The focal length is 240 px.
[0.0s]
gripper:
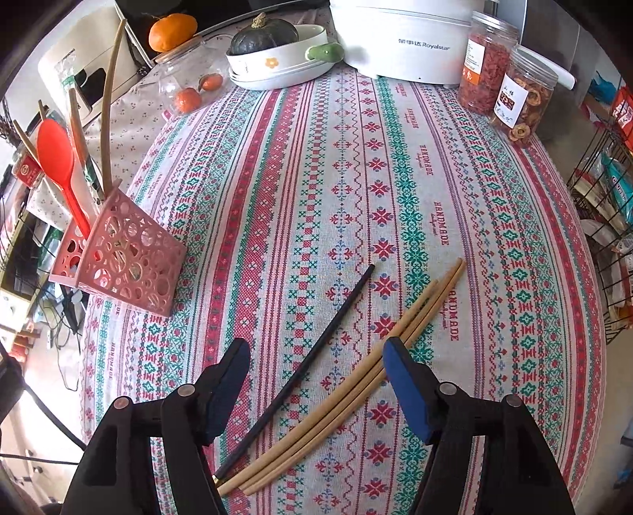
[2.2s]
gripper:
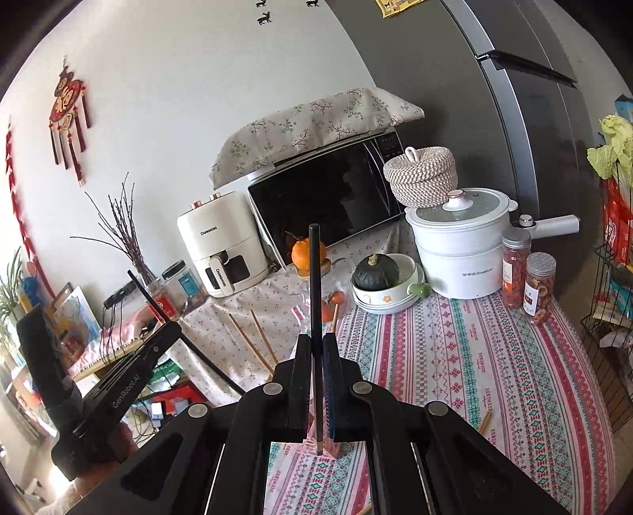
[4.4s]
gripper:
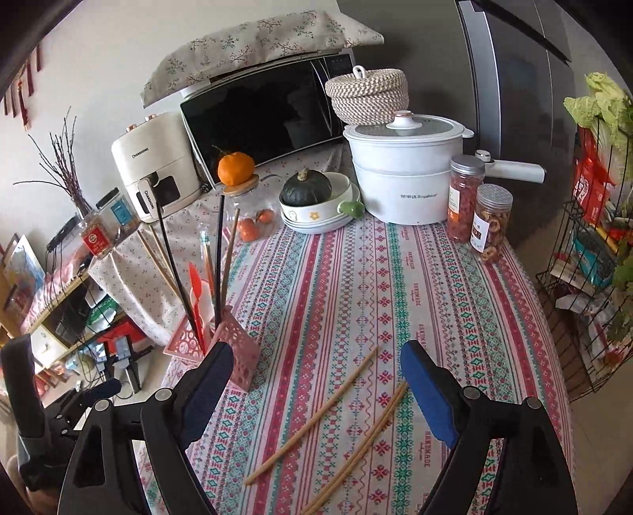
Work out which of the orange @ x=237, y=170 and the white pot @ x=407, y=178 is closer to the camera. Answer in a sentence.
Pretty sure it's the white pot.
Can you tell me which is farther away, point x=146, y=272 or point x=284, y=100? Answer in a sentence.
It's point x=146, y=272.
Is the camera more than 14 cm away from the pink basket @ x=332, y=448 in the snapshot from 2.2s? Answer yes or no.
Yes.
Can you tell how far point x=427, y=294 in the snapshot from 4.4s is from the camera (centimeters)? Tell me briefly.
About 32.9 cm from the camera.
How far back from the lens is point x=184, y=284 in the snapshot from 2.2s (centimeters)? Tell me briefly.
Maybe 69.7 cm.
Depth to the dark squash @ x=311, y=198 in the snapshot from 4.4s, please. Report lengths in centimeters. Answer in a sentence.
I'd say 44.2 cm.
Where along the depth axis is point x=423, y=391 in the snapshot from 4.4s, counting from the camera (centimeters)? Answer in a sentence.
I'd say 8.6 cm.
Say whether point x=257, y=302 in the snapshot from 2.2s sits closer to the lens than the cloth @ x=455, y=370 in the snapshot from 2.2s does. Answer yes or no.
No.
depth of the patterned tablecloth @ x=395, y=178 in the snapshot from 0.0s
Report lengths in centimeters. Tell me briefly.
Depth: 19.1 cm.
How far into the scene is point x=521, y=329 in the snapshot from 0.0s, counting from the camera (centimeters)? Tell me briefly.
Depth: 13.1 cm.
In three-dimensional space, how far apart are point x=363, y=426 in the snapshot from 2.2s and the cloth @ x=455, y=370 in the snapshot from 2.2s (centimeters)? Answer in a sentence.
I get 35.3 cm.
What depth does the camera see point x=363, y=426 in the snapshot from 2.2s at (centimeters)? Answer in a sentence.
It's 6.5 cm away.
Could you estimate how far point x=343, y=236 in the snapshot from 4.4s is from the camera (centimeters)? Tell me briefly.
46.5 cm or so.
